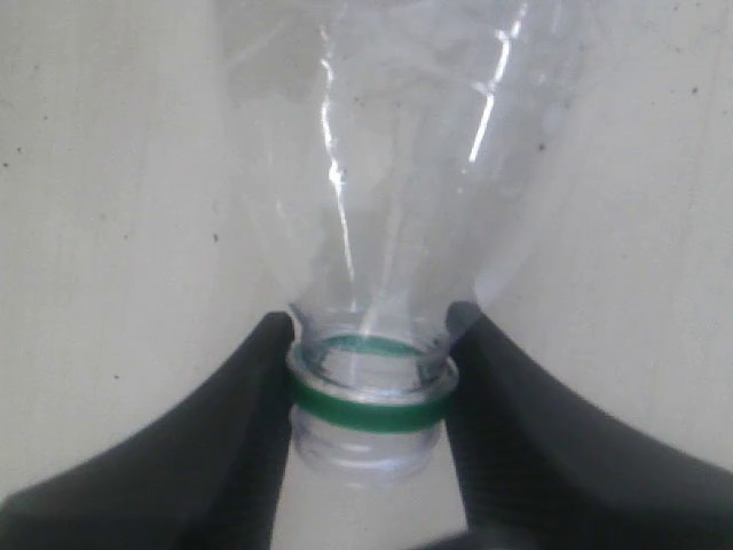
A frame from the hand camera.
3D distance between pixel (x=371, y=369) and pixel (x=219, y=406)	3 centimetres
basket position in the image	not in view
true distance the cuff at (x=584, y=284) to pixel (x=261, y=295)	can't see any cuff
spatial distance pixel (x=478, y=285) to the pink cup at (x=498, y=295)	no pink cup in view
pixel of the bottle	(x=401, y=149)
